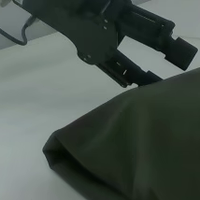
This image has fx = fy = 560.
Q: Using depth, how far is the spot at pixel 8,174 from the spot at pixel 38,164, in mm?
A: 26
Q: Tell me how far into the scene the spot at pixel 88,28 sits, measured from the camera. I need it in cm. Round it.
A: 50
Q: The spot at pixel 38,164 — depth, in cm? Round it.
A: 47
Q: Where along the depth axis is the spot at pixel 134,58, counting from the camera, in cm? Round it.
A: 72
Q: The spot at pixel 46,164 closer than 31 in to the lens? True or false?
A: True
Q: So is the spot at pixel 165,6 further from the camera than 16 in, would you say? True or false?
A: True
